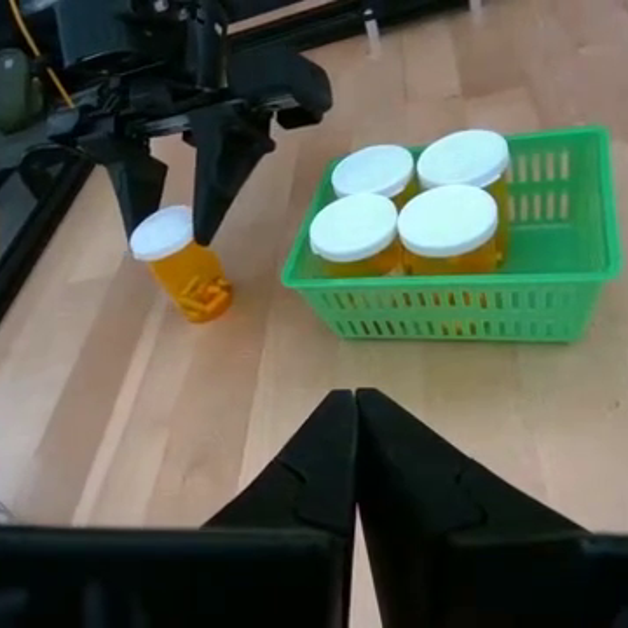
[request] To push the white cap at (449,217) toward the pill bottle at (185,267), which side of the white cap at (449,217) does my hand go on, right or left, from the camera's view?
[reply] Right
[request] Which horizontal direction in the image must a gripper holding the pill bottle at (185,267) go to deliver it to the white cap at (449,217), right or left?
[reply] Right
